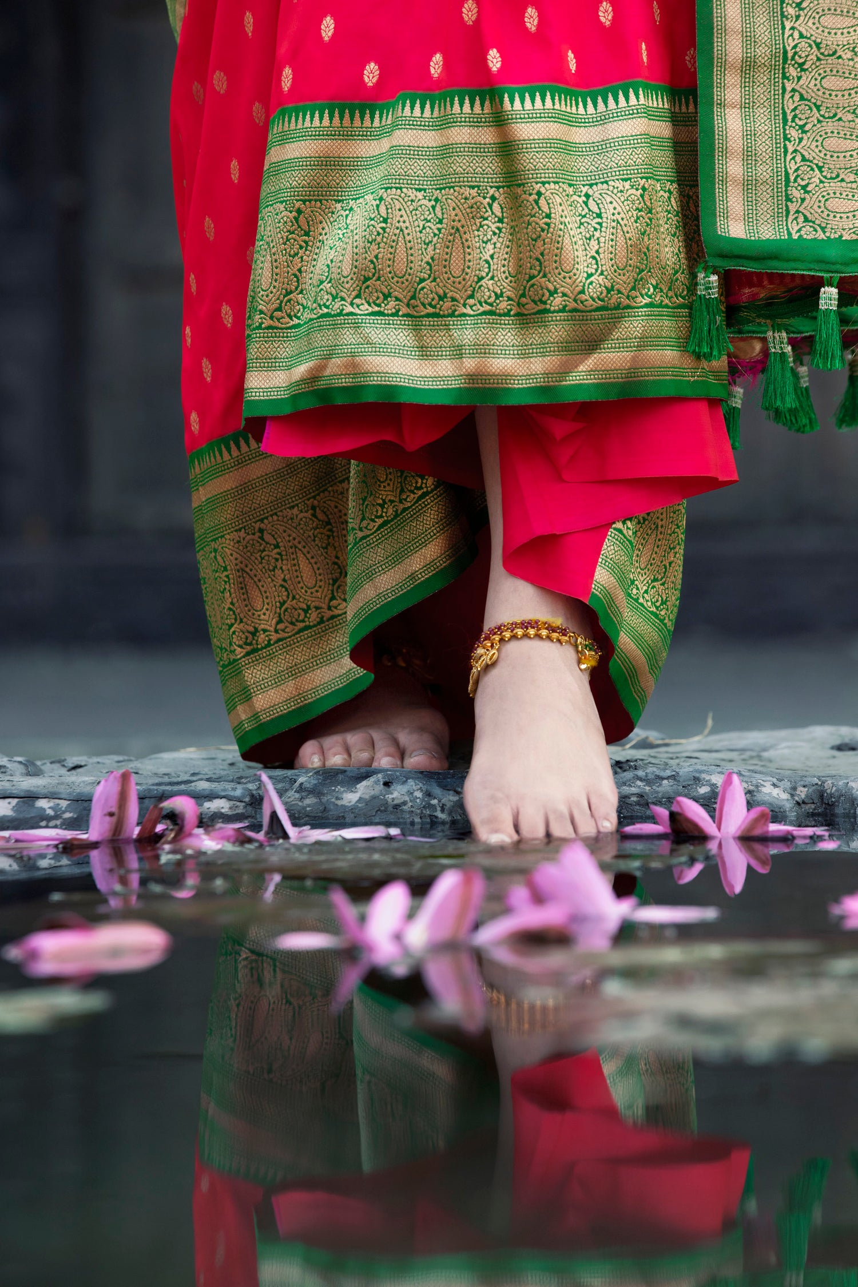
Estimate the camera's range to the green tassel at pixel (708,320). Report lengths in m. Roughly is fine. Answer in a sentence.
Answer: Along the camera's viewing axis, the green tassel at pixel (708,320) is 1.26 m out.
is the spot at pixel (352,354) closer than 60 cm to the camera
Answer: no
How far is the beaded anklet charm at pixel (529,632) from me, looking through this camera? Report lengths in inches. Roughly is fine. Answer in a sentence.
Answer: From the lens, the beaded anklet charm at pixel (529,632) is about 49 in away.
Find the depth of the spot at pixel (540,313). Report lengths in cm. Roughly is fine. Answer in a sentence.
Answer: The depth of the spot at pixel (540,313) is 125 cm.
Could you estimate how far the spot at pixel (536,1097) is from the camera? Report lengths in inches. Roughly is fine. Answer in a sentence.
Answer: The spot at pixel (536,1097) lies at roughly 29 in from the camera.
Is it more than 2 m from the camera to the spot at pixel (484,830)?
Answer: no
